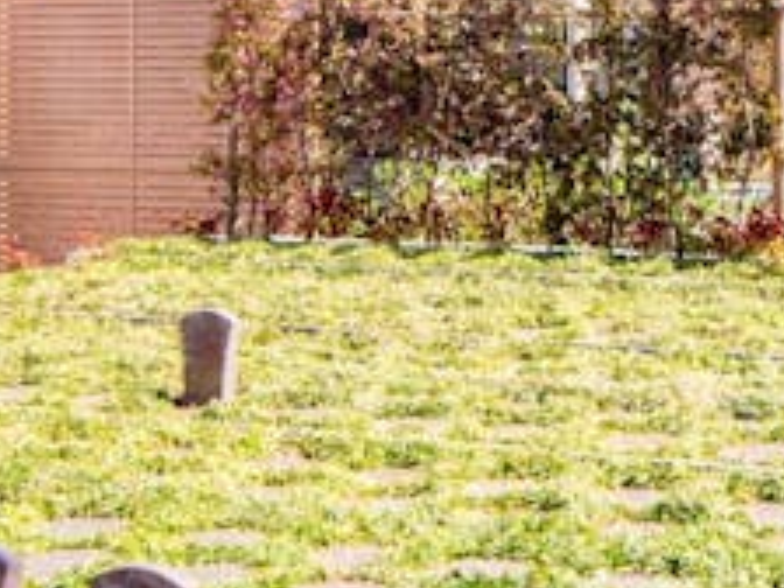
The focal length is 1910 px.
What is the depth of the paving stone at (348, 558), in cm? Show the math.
Endpoints: (311, 557), (385, 554)
True span ≈ 17.8 cm
Span in pixels = √((385 - 311)² + (557 - 554)²) = 74 px
Depth = focal length × true span / span in pixels = 1910 × 17.8 / 74 = 459.4 cm
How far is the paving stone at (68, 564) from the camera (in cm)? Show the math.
Endpoints: (23, 570), (103, 556)
True span ≈ 19.3 cm
Span in pixels = √((103 - 23)² + (570 - 556)²) = 81 px
Depth = focal length × true span / span in pixels = 1910 × 19.3 / 81 = 455.1 cm
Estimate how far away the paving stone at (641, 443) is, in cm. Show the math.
Endpoints: (603, 441), (678, 443)
True span ≈ 23.6 cm
Span in pixels = √((678 - 603)² + (443 - 441)²) = 75 px
Depth = focal length × true span / span in pixels = 1910 × 23.6 / 75 = 601.0 cm
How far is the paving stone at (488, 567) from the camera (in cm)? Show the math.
Endpoints: (449, 566), (528, 570)
True span ≈ 18.4 cm
Span in pixels = √((528 - 449)² + (570 - 566)²) = 79 px
Depth = focal length × true span / span in pixels = 1910 × 18.4 / 79 = 444.9 cm
